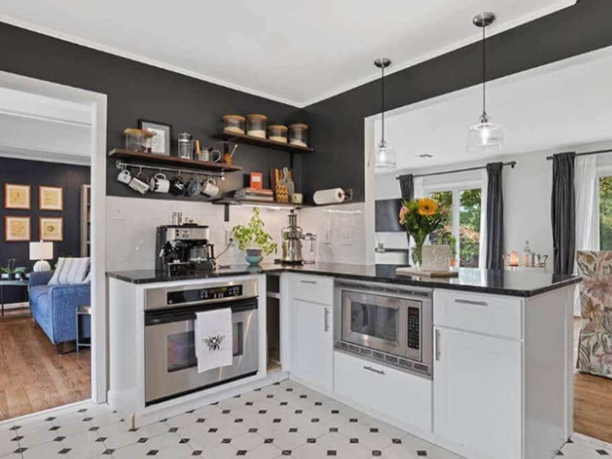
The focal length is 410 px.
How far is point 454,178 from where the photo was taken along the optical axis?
7.28 metres

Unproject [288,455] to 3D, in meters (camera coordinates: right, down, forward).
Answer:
(-0.09, 1.22, 2.23)

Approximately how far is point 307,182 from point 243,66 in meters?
1.28

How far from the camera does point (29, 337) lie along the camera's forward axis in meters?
5.08

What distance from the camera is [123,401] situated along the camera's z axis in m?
2.79

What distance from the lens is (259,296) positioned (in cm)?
313

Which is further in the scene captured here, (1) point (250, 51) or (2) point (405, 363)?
(1) point (250, 51)

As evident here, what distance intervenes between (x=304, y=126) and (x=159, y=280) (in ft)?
6.88

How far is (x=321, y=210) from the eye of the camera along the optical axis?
397 centimetres

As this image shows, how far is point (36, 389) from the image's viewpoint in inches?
132

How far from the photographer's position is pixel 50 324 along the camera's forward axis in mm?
4353

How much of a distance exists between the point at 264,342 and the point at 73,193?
5.72 metres

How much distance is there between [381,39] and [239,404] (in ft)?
8.92

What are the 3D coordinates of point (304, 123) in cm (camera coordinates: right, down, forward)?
(-1, -109, 422)

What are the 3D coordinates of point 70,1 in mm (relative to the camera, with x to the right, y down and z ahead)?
(-1349, -1313, 2486)

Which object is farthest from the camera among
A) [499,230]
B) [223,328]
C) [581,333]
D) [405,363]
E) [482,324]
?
[499,230]

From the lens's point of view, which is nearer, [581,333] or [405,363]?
[405,363]

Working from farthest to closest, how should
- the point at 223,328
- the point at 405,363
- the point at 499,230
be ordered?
the point at 499,230, the point at 223,328, the point at 405,363

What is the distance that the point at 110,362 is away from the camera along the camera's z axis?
305cm

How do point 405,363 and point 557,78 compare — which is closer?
point 405,363

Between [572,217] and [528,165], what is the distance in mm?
1056

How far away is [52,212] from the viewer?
23.5 ft

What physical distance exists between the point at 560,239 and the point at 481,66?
4091mm
